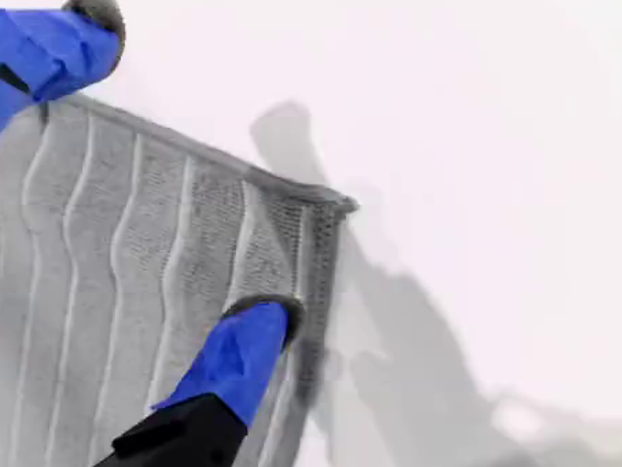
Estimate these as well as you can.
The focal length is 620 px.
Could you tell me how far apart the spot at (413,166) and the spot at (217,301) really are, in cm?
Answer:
8.0 cm
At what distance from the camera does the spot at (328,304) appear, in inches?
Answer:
6.9 in
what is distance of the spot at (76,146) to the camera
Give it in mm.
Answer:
231 mm
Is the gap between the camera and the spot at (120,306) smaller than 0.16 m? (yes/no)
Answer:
No
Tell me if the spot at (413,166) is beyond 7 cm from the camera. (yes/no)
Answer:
Yes
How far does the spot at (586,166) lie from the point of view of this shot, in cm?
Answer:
13.3 cm
